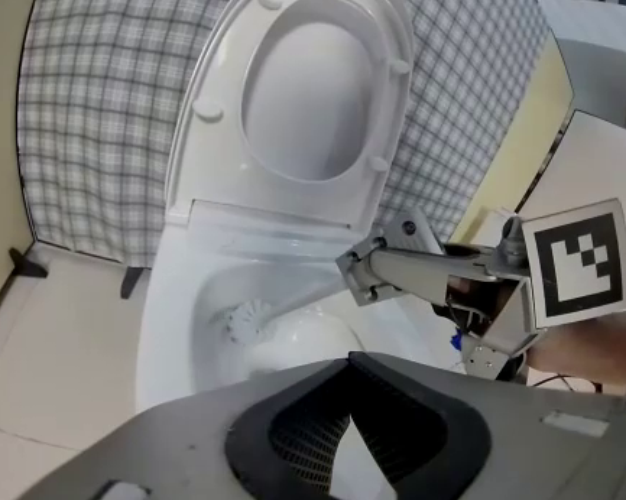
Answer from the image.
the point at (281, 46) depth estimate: 0.278 meters
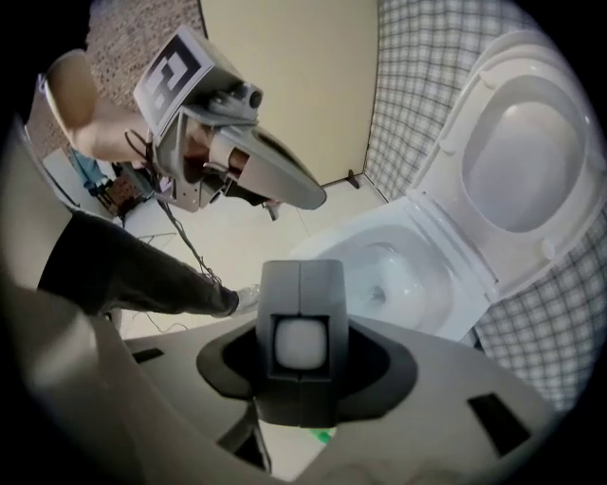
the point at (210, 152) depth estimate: 0.087 meters
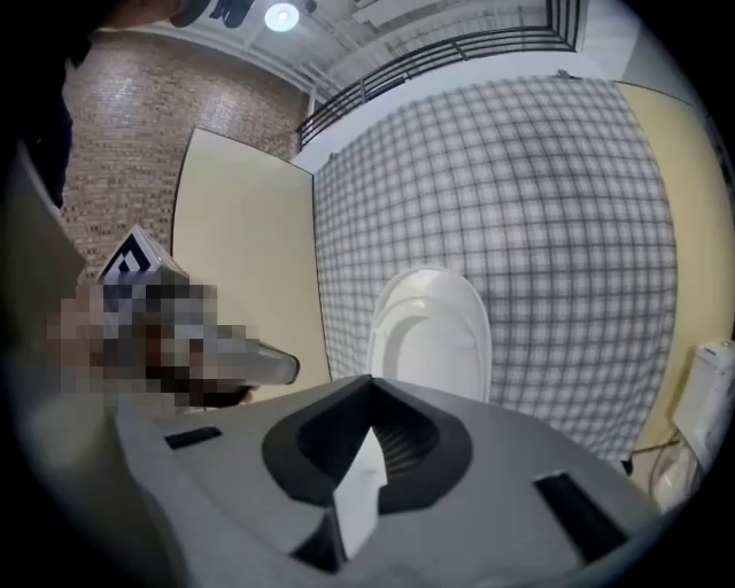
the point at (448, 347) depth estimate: 0.443 meters
